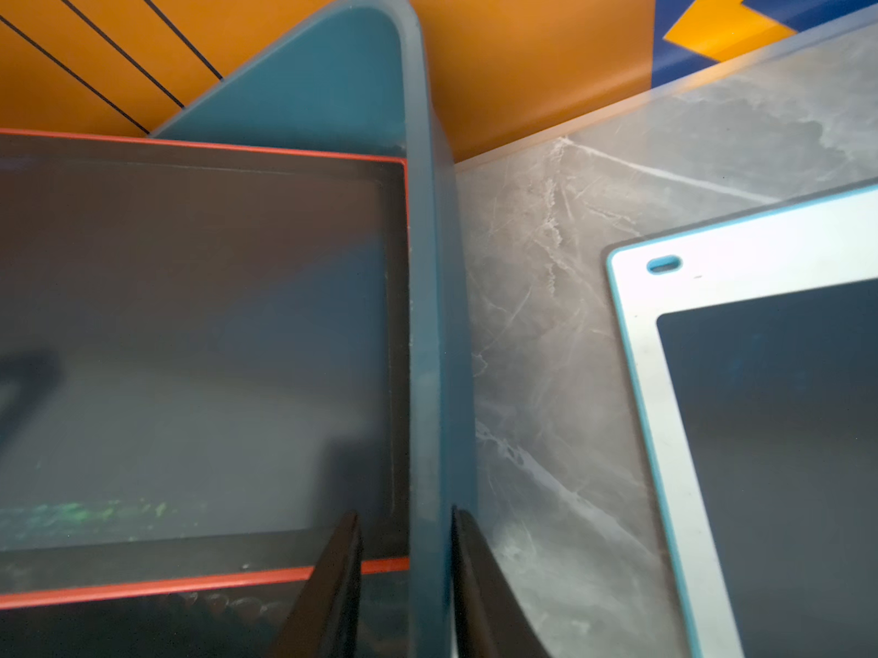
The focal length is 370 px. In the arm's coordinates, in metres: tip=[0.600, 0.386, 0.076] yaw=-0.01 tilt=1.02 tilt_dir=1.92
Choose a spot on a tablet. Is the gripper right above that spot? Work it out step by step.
Tablet: at (782, 309)
Going straight down, the gripper lands at: (483, 528)
Error right in the picture ≈ 0.105 m
Error up in the picture ≈ 0.061 m
Picture right, in the arm's axes = (cos(yaw), sin(yaw)) = (cos(-0.01), sin(-0.01)) = (1.000, -0.010)
Picture up, in the arm's axes = (-sin(yaw), cos(yaw)) = (0.010, 1.000)
Move = error right × picture right + error up × picture up = 0.105 × (1.000, -0.010) + 0.061 × (0.010, 1.000) = (0.106, 0.060) m
New position = tip + move = (0.600, 0.386) + (0.106, 0.060) = (0.706, 0.446) m
Length of the move = √(0.106² + 0.060²) = 0.122 m
Lined up (within 0.02 m)? 0.122 ≥ 0.02, so no
